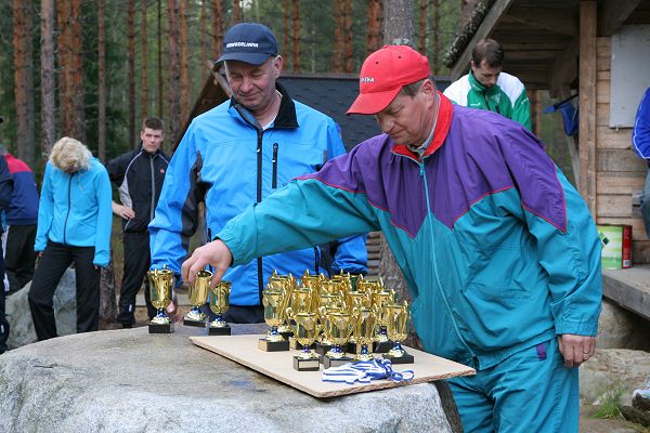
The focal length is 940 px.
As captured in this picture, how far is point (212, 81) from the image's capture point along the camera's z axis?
47.2 feet

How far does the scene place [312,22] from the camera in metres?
39.0

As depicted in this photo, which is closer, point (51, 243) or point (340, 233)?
point (340, 233)

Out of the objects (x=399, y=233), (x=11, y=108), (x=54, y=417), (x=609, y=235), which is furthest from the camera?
(x=11, y=108)

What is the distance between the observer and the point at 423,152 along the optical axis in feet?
11.2

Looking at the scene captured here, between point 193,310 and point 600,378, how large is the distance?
12.8 ft

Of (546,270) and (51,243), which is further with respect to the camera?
(51,243)

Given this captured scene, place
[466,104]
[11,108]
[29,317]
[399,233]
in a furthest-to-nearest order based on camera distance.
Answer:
[11,108] > [29,317] > [466,104] > [399,233]

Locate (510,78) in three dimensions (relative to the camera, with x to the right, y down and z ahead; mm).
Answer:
(1455, -1082, 7328)

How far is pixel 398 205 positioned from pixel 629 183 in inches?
229

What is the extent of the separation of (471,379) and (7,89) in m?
31.6

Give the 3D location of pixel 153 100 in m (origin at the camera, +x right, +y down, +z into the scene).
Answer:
(-8.81, -5.98, 48.00)

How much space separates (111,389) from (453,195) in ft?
4.44

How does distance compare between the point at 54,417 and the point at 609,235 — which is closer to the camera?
the point at 54,417

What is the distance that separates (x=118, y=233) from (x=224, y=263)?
2697 centimetres

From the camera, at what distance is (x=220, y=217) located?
424 centimetres

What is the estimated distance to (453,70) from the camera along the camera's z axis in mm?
11141

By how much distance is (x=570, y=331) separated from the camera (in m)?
3.31

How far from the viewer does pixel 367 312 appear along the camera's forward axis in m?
3.29

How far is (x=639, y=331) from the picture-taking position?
320 inches

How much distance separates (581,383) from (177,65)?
19426 mm

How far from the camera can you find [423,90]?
336 cm

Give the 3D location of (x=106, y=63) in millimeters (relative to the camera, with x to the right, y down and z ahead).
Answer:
(-7788, -5469, 33375)
